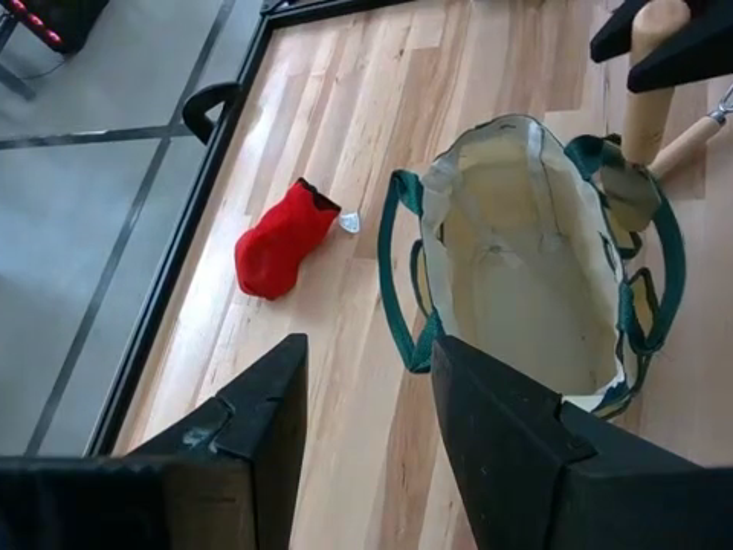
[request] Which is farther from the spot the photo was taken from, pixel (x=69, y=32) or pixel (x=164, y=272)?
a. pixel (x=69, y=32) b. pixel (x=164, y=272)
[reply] a.
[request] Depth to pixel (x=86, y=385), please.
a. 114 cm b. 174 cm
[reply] b.
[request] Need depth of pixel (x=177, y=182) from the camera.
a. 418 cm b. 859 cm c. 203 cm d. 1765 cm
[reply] c.
